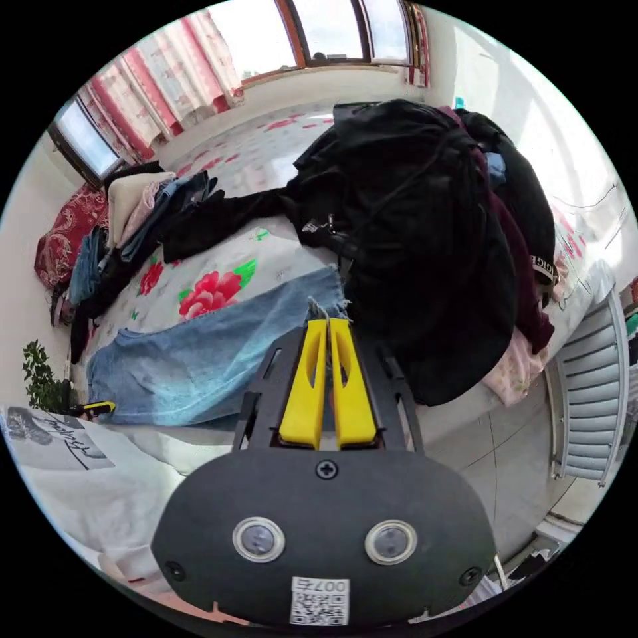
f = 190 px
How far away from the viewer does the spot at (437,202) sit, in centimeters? 21.6
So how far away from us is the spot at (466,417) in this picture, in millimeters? 259
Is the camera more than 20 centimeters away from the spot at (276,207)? Yes.
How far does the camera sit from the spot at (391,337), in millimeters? 274
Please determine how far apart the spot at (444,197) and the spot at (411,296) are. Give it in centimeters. 17.0
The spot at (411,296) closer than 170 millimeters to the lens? No.
